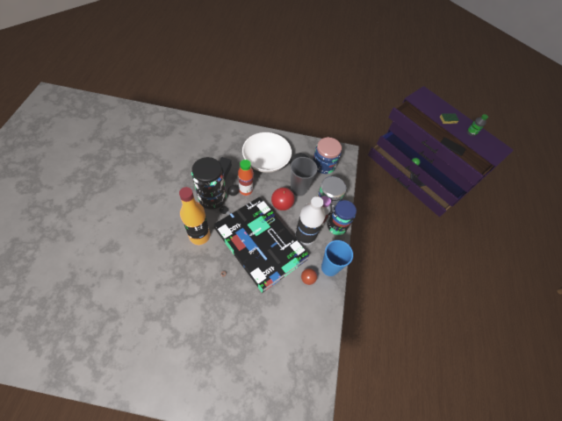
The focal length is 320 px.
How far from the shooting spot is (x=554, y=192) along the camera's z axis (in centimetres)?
228.5

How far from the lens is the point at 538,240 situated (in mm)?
2076

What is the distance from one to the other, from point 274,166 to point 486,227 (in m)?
1.713

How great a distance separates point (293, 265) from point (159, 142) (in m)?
0.621

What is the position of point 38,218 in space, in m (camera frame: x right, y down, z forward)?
(-0.692, 0.024, 0.920)

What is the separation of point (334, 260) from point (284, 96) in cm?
193.7

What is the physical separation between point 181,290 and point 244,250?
0.196 m

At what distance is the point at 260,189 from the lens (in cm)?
103.0

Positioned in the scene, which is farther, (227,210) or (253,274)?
(227,210)

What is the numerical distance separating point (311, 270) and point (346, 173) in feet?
1.279

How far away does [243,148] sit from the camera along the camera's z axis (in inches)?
41.09

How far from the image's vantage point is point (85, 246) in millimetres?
892

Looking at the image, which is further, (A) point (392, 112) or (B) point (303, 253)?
(A) point (392, 112)

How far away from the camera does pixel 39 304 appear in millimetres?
808

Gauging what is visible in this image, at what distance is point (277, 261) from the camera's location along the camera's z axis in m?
0.880

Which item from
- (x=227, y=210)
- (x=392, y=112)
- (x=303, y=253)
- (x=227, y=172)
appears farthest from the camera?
(x=392, y=112)

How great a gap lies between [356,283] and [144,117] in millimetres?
1371

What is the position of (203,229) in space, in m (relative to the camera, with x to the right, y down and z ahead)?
(-0.206, 0.050, 0.856)

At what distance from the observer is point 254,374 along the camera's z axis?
771 mm

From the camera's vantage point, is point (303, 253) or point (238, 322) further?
point (303, 253)

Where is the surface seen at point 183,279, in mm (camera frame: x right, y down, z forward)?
(-263, 185, 868)

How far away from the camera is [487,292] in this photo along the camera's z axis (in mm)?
1874

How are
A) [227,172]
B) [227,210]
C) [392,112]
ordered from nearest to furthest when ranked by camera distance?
[227,210], [227,172], [392,112]
